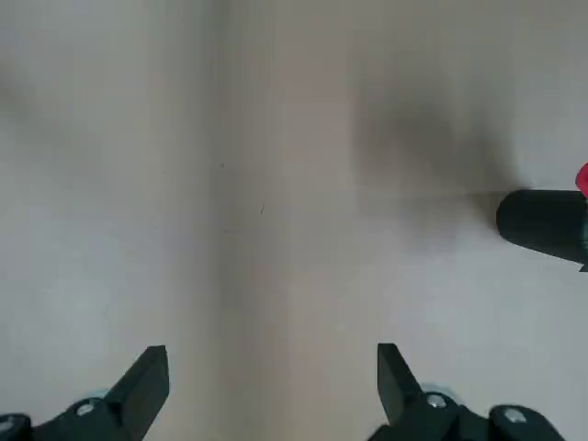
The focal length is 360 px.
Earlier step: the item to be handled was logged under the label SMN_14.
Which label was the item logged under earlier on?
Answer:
The item was logged under the label SMN_14.
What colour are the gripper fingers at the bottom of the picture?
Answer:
The gripper fingers are black.
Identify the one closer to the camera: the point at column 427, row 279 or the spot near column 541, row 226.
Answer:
The spot near column 541, row 226.
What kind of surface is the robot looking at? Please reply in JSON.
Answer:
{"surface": "plain, smooth-looking pale surface", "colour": "off-white to light grey", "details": "soft shadows and a few tiny dark specks"}
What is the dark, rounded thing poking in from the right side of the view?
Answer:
It looks like a black, smooth, roughly cylindrical object that is cut off by the edge of the photo, so I can't tell exactly what it is.
